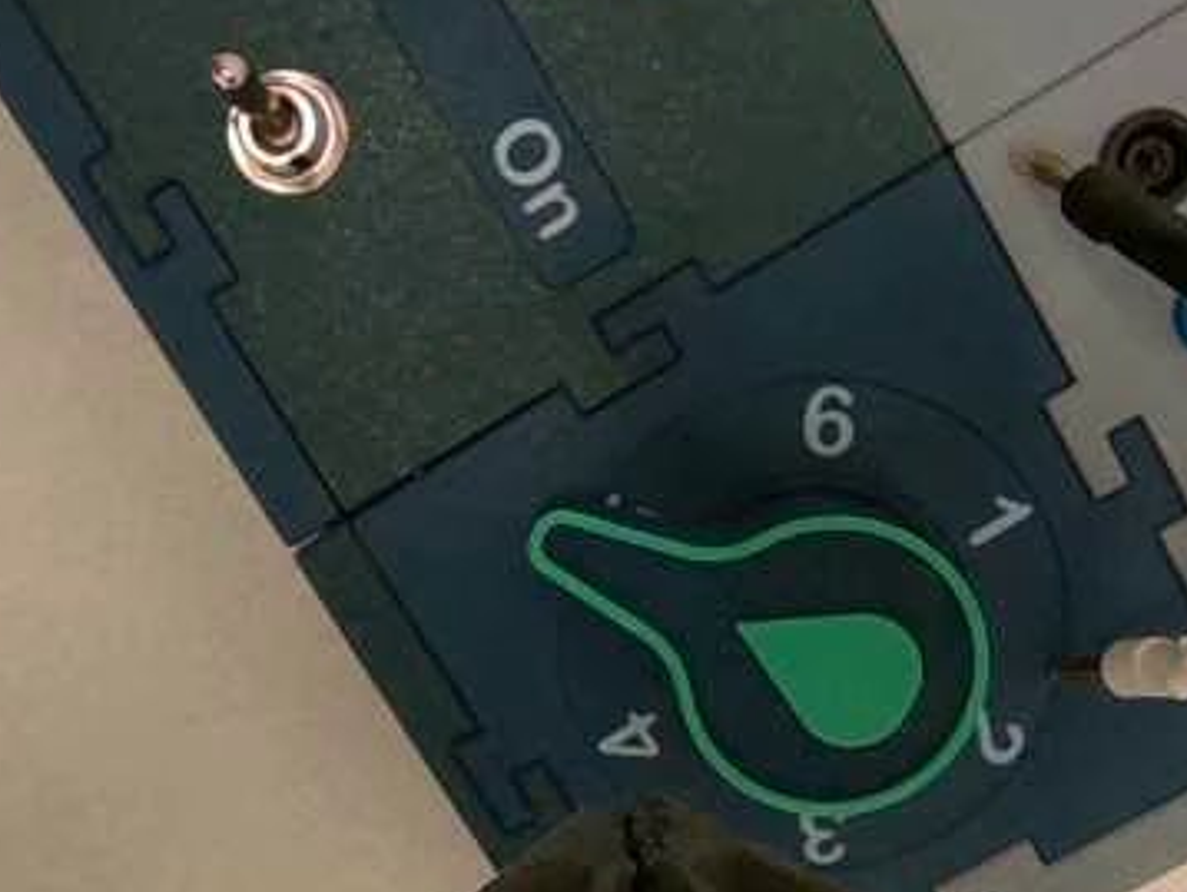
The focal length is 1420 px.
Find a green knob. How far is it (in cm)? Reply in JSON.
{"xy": [794, 678], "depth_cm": 18.6}
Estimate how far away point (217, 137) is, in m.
0.20
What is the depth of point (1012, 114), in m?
0.19
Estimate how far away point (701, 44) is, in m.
0.19
